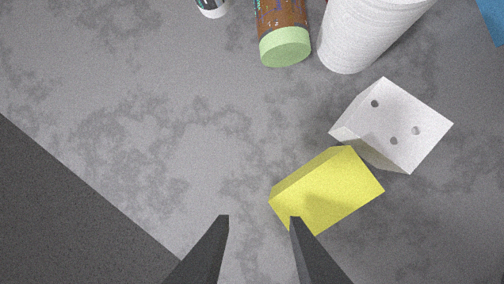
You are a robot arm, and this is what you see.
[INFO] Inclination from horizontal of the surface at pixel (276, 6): 8 degrees
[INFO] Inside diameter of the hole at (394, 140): 0.7 centimeters
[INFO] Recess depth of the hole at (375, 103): 0.9 centimeters
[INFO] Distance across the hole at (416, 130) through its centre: 0.7 centimeters
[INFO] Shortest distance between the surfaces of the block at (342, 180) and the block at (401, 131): 1.1 centimeters
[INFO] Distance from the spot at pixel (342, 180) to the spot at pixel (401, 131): 6.3 centimeters
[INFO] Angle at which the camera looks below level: 81 degrees
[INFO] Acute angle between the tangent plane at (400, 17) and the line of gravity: 0 degrees
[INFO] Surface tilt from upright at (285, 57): 0 degrees
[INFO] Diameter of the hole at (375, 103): 0.7 centimeters
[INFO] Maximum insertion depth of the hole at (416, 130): 0.7 centimeters
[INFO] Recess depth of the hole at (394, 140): 0.4 centimeters
